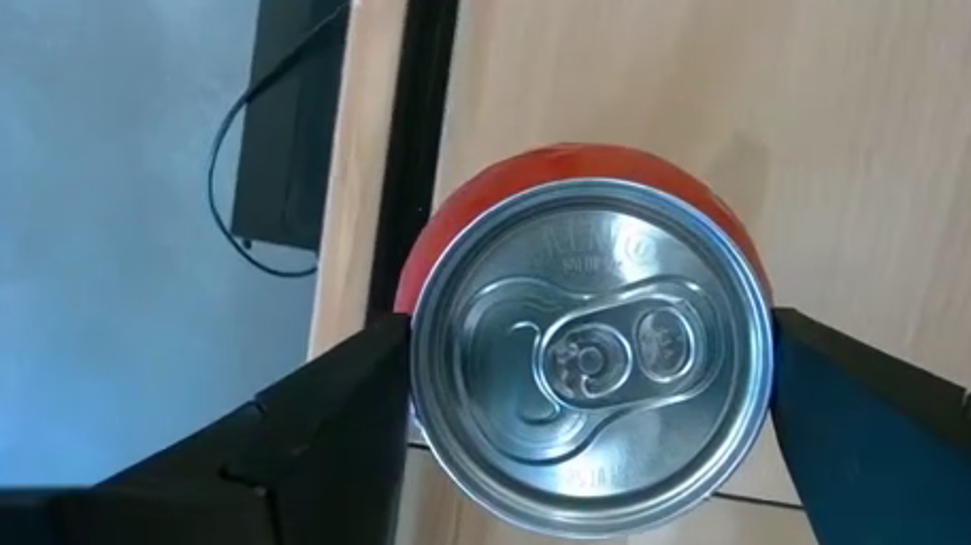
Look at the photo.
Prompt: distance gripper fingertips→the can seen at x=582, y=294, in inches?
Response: About 0.6 inches

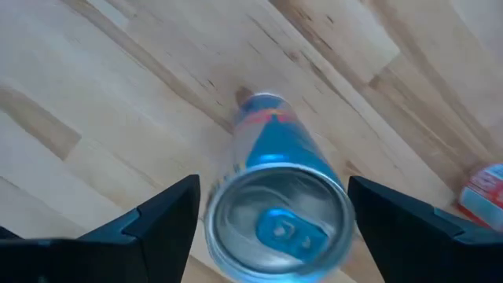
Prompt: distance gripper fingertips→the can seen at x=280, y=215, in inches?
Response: About 0.8 inches

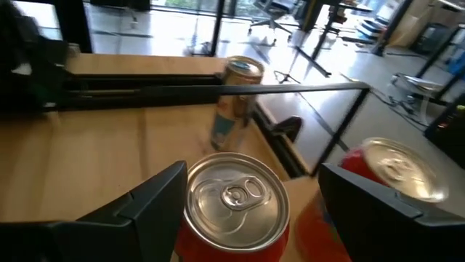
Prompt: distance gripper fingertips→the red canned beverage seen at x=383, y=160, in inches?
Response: About 4.0 inches

